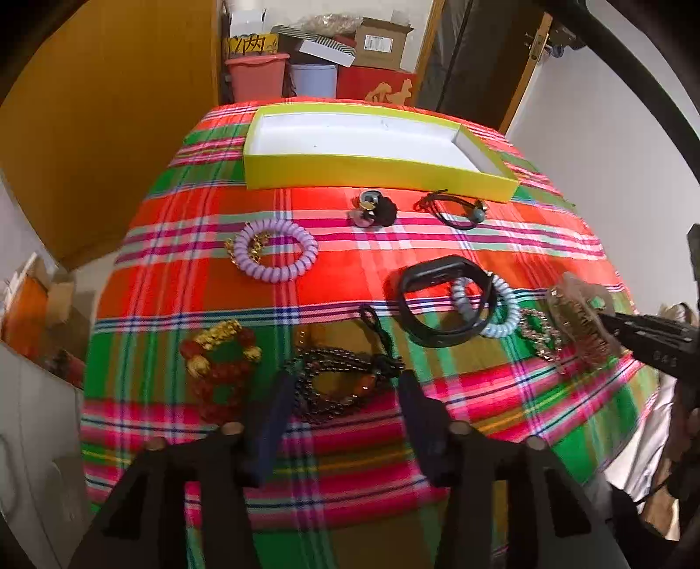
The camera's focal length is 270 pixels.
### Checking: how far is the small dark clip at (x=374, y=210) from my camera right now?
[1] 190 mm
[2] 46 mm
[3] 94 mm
[1]

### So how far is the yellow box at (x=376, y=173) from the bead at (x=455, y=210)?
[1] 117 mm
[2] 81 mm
[2]

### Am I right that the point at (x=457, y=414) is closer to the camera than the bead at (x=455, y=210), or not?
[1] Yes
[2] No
[1]

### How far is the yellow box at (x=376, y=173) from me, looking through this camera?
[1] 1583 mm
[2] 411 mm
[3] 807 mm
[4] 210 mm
[4]

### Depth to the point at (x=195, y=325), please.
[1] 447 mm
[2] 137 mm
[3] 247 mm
[2]

